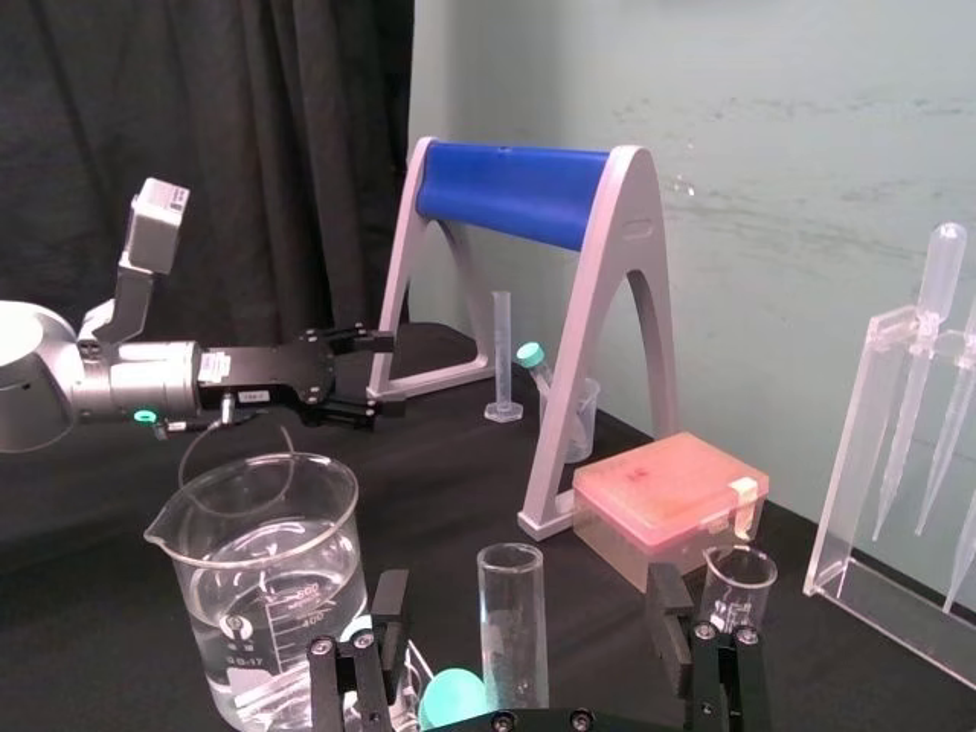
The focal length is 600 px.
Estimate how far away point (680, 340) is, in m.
0.88
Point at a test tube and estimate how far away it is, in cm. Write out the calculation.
Pixel: (504, 410)
Edges: (503, 292), (503, 421)
Apparent size = 421 - 292 = 129 px
Real size ≈ 13.5 cm
Distance = focal length * real size / apparent size = 600 * 13.5 / 129 = 62.8 cm
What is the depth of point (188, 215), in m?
1.16
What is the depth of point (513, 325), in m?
1.27
